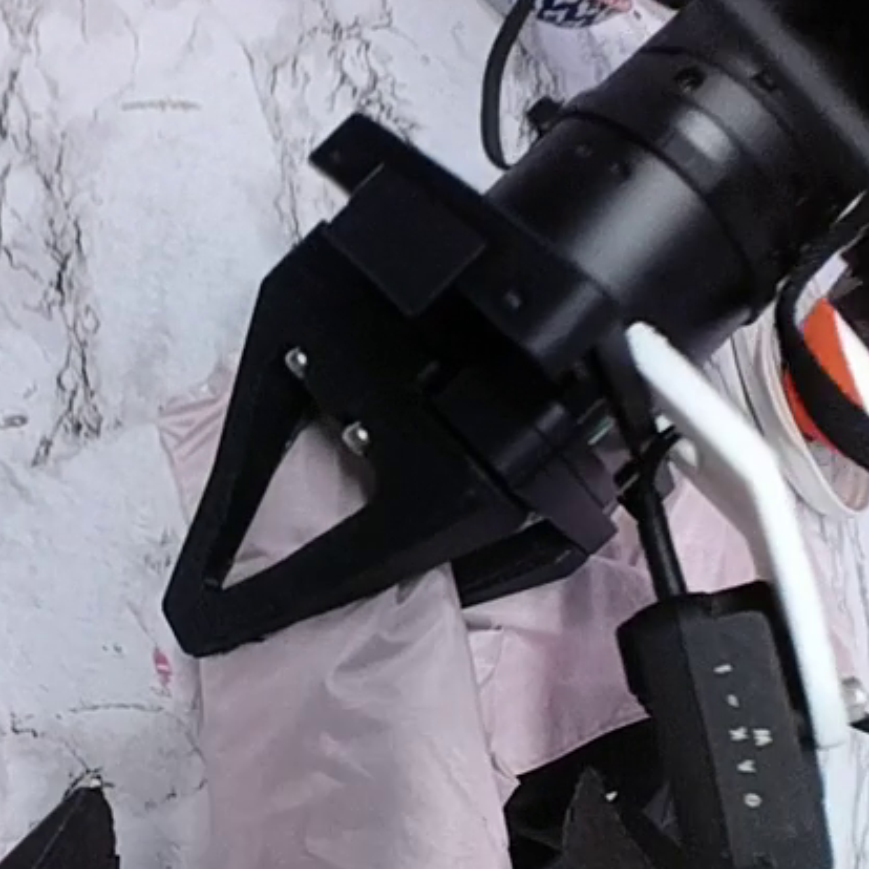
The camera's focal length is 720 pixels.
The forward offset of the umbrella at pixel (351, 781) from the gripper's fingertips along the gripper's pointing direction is 24 mm.
